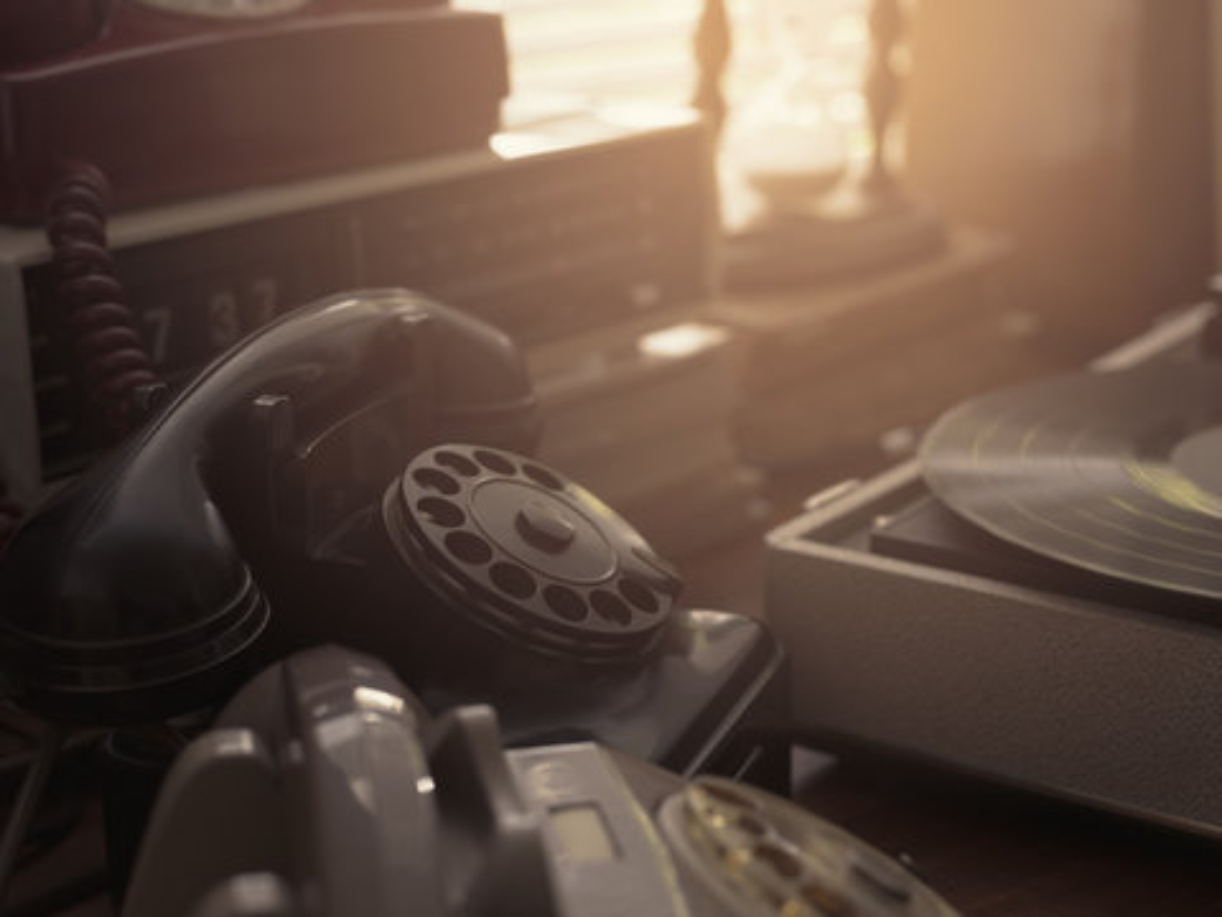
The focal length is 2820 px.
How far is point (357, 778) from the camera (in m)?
0.82
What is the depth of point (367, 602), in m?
1.00
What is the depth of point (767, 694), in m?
1.05
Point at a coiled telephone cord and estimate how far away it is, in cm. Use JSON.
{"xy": [95, 301], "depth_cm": 108.0}
